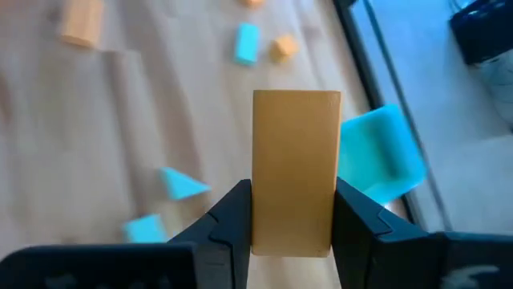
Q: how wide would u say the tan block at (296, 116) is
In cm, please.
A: 2.8 cm
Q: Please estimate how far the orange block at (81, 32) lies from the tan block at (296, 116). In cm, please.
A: 33.1 cm
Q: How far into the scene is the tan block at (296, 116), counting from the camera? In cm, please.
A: 8.6 cm
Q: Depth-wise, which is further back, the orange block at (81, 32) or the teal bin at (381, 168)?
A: the teal bin
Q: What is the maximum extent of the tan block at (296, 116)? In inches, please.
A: 2.3 in
